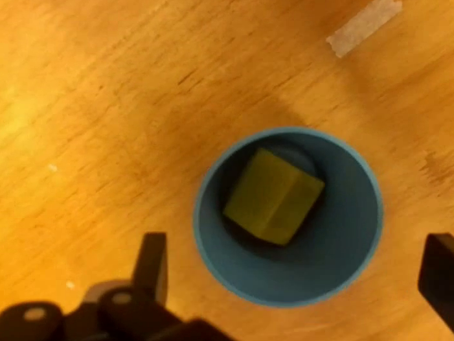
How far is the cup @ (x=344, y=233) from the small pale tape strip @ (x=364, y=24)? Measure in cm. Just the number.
11.6

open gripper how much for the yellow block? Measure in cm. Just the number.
4.0

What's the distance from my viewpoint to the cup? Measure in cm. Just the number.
22.2

